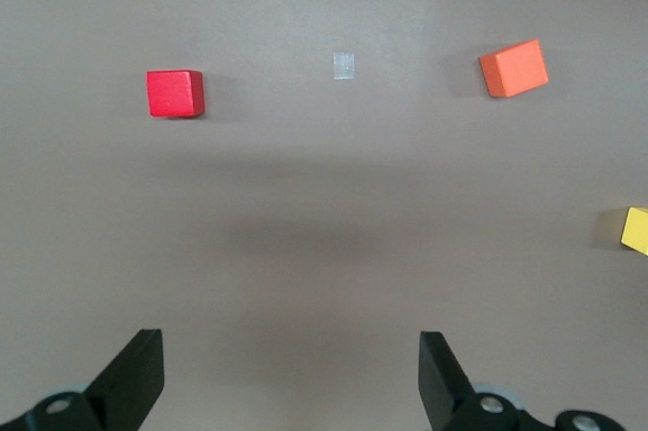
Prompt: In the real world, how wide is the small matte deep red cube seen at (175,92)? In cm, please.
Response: Around 6.1 cm, I'd say.

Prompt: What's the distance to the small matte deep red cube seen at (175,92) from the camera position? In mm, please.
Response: 473 mm from the camera.

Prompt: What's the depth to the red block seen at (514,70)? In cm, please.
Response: Approximately 47.4 cm.

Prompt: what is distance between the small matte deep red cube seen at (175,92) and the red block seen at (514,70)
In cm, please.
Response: Approximately 37.1 cm.

